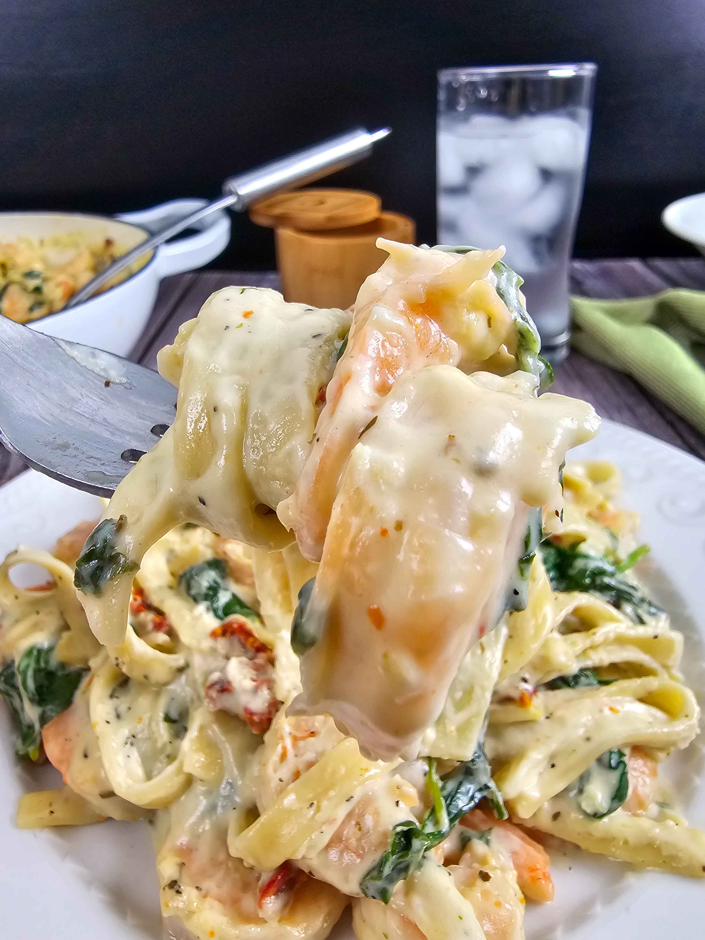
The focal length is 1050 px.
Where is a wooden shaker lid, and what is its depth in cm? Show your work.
Location: (317, 210)
Endpoints: (249, 212), (381, 206)
Span in the image = √((381 − 249)² + (212 − 206)²) = 132 px
True span ≈ 7.1 cm
Distance from the camera = focal length × true span ÷ span in the image = 1050 × 7.1 ÷ 132 = 56.5 cm
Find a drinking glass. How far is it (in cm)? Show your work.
Location: (518, 175)
Endpoints: (504, 68), (552, 361)
Span in the image = √((552 − 504)² + (361 − 68)²) = 297 px
True span ≈ 15.1 cm
Distance from the camera = focal length × true span ÷ span in the image = 1050 × 15.1 ÷ 297 = 53.4 cm
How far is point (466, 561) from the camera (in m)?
0.253
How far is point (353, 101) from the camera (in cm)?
68.6
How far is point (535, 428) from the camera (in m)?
0.261
